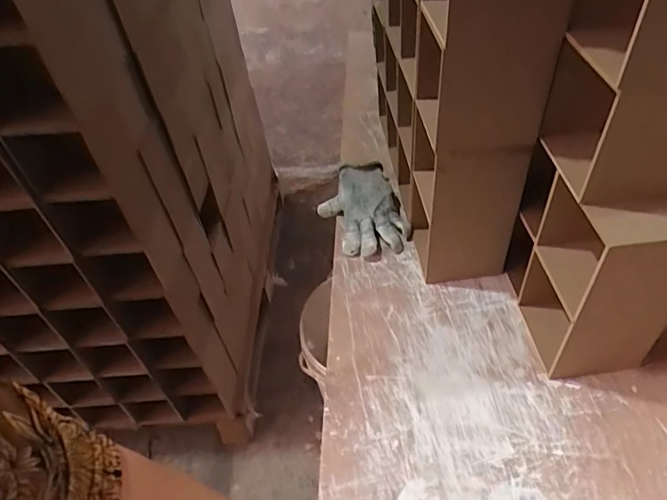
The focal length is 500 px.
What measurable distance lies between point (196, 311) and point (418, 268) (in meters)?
0.49

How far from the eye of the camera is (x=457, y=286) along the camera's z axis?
67.1cm

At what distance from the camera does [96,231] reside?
0.79 metres

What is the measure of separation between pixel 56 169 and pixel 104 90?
253 millimetres

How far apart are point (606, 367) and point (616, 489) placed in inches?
5.23

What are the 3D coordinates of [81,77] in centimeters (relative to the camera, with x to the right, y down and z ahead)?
(-44.0, -30.4, 90.8)

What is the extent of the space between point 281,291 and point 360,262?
99.6 centimetres

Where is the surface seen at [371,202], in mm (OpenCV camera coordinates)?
(59, -74, 763)

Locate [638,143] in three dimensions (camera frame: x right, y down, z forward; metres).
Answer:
(0.254, -0.089, 0.395)

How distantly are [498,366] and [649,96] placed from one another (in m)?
0.33

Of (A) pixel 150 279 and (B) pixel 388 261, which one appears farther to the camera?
(A) pixel 150 279

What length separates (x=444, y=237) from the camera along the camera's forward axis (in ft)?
2.05

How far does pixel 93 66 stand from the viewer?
0.90 m

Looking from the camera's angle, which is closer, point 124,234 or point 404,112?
point 404,112

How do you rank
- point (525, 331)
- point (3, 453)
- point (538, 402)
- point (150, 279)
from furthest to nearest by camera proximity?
point (150, 279) → point (525, 331) → point (538, 402) → point (3, 453)

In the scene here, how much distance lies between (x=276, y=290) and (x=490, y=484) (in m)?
1.26

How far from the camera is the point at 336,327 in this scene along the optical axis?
2.110ft

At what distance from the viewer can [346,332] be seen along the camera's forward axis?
0.63 m

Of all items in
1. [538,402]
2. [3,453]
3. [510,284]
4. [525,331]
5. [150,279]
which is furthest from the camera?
[150,279]

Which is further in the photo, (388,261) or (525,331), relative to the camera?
(388,261)

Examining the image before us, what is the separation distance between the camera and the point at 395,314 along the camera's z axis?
642mm

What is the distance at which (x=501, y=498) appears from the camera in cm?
47.5

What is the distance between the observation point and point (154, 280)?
87.9cm
